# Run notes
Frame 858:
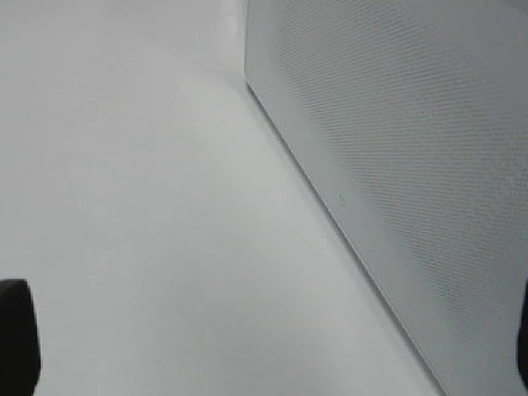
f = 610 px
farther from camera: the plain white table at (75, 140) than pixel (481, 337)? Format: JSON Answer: {"answer": true}
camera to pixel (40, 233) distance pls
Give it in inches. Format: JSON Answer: {"answer_in": 17.0}
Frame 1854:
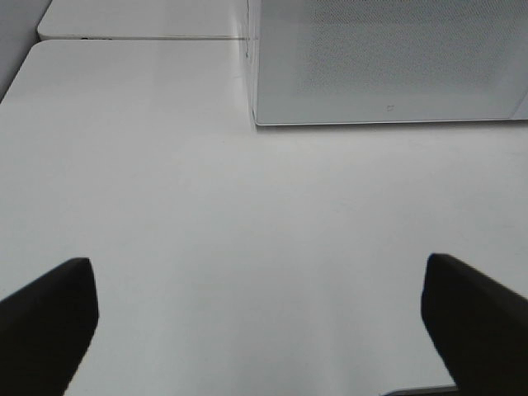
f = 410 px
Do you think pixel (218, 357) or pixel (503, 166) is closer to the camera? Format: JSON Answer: {"answer": "pixel (218, 357)"}
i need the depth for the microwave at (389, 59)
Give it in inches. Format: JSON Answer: {"answer_in": 18.2}
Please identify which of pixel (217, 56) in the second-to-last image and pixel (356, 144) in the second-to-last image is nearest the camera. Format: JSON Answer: {"answer": "pixel (356, 144) in the second-to-last image"}
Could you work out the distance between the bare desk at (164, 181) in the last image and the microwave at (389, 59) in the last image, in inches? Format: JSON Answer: {"answer_in": 11.5}
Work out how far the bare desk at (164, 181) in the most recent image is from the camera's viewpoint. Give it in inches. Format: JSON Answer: {"answer_in": 18.6}
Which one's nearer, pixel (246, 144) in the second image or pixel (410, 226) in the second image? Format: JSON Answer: {"answer": "pixel (410, 226) in the second image"}
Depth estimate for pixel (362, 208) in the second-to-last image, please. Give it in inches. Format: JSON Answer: {"answer_in": 15.7}
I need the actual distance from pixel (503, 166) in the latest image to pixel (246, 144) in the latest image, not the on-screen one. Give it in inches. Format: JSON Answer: {"answer_in": 12.3}
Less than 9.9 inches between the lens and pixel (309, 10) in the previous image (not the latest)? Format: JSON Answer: {"answer": false}
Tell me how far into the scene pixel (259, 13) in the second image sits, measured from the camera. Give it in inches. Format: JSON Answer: {"answer_in": 16.5}
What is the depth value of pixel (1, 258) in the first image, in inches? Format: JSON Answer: {"answer_in": 16.5}
